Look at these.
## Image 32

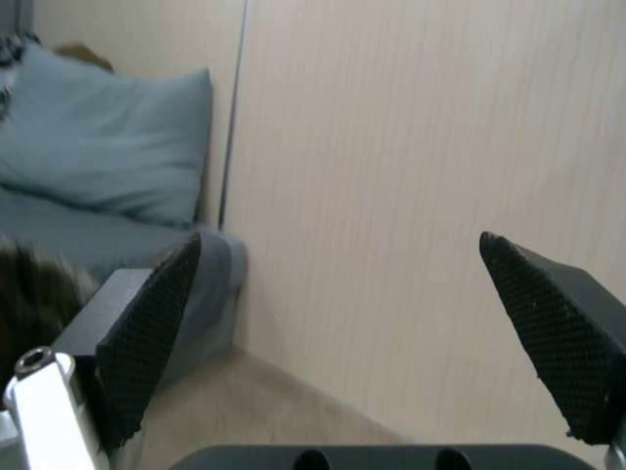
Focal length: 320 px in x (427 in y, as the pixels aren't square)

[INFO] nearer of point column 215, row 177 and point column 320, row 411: point column 320, row 411
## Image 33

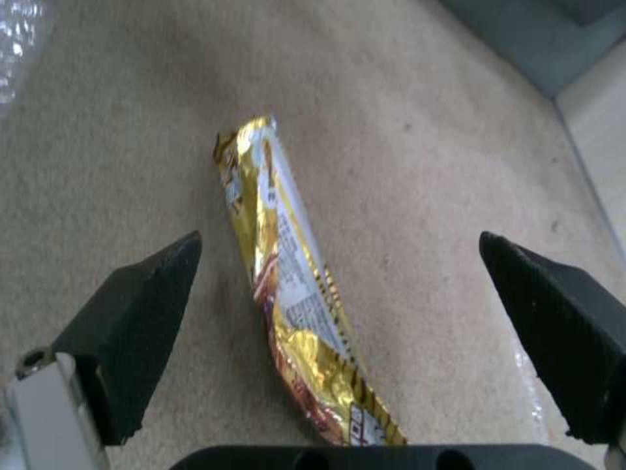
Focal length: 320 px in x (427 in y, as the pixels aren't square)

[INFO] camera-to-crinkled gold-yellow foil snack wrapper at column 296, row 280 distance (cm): 19.5
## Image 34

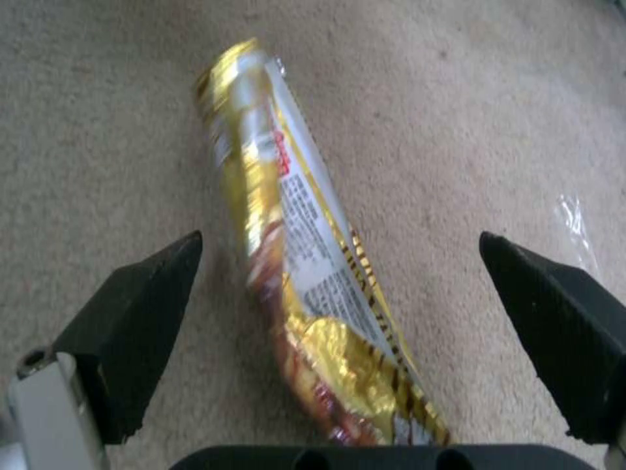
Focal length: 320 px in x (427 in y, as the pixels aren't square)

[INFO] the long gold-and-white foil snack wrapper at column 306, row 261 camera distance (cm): 14.7
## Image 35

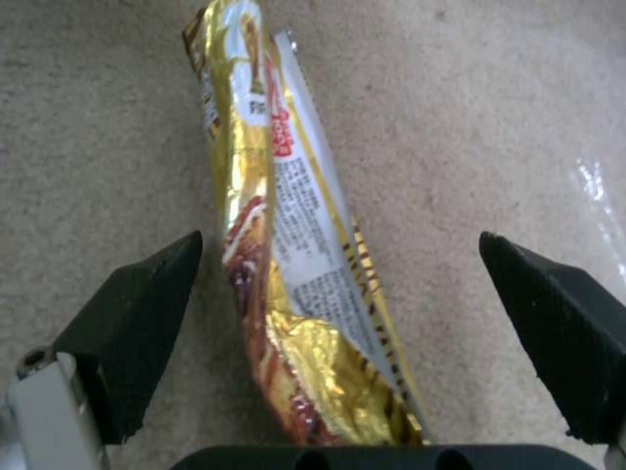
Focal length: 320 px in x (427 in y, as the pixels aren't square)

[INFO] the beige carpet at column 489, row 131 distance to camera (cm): 23.3
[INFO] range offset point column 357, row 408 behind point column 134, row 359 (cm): 2.9
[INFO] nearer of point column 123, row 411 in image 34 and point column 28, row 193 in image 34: point column 123, row 411 in image 34
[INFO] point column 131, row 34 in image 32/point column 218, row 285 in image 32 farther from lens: point column 131, row 34 in image 32
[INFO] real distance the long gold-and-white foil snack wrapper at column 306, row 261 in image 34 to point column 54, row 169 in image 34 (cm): 11.3
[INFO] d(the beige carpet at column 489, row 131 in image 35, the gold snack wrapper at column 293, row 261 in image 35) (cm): 18.7
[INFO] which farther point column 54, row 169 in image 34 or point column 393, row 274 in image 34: point column 393, row 274 in image 34
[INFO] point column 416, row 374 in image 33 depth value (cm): 24.0
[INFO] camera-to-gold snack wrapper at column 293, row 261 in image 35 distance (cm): 12.5
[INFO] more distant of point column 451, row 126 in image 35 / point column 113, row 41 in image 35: point column 451, row 126 in image 35
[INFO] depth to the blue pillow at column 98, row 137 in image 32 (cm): 96.3
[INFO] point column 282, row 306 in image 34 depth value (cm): 12.6
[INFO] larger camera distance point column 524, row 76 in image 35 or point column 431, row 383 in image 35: point column 524, row 76 in image 35
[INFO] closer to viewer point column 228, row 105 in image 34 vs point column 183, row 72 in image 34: point column 228, row 105 in image 34
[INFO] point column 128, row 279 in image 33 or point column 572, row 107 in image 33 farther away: point column 572, row 107 in image 33
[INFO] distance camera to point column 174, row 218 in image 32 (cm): 97.9
